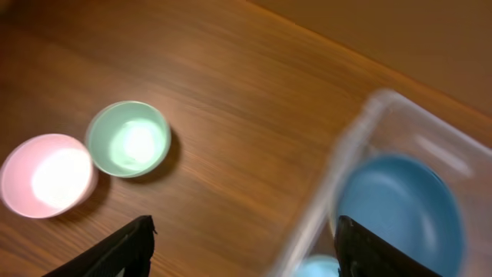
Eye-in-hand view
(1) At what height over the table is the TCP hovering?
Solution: The drop is 32.3 centimetres.
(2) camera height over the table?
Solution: It's 42.3 centimetres up.
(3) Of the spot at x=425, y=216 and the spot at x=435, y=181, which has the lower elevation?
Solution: It's the spot at x=425, y=216.
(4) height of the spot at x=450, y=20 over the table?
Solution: Its height is 14.1 centimetres.
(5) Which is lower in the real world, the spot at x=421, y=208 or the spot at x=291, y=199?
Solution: The spot at x=291, y=199 is lower.
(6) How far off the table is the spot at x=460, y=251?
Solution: Its height is 5.7 centimetres.
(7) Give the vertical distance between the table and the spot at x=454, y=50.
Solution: Its height is 9.9 centimetres.
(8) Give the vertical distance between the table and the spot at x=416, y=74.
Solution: It's 1.5 centimetres up.
